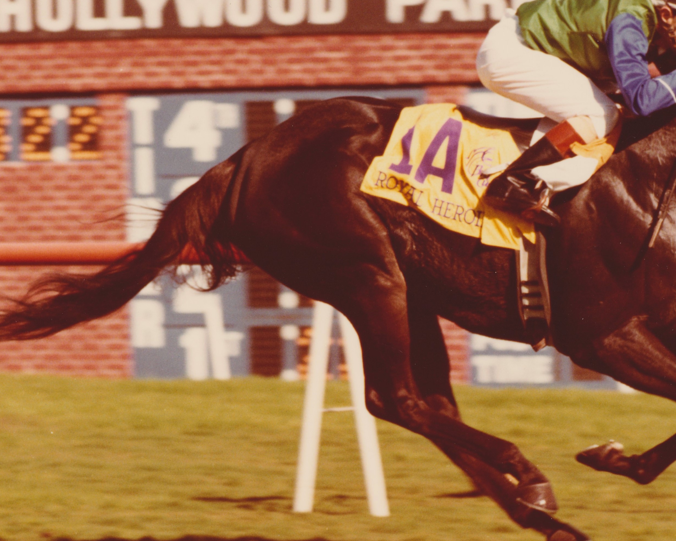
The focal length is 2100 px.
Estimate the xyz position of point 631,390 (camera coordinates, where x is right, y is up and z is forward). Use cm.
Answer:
(226, -93, 1610)

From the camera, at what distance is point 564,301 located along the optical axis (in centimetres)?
802

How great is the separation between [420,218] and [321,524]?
2024 millimetres

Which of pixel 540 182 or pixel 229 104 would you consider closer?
pixel 540 182

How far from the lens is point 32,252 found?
10.4 metres

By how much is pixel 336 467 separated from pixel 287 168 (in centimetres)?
347

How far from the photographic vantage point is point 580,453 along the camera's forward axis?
26.6ft

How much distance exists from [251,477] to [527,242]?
369 centimetres

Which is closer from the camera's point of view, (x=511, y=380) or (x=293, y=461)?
(x=293, y=461)

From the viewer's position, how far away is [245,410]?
14.2 metres

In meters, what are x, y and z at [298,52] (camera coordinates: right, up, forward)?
(-0.34, 1.89, 18.22)

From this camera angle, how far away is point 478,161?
8072mm

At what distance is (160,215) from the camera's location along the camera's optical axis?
900cm

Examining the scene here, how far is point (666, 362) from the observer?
306 inches

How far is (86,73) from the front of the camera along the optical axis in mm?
18645

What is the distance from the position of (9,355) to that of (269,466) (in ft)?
24.8

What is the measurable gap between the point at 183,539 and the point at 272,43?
9.49 m

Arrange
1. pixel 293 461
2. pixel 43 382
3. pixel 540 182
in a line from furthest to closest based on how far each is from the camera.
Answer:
pixel 43 382 → pixel 293 461 → pixel 540 182

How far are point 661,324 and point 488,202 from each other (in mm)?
811

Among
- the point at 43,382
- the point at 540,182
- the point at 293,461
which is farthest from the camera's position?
the point at 43,382

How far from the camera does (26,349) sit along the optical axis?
1869 cm

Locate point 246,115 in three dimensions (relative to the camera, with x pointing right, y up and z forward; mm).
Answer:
(-786, 1341, 18227)
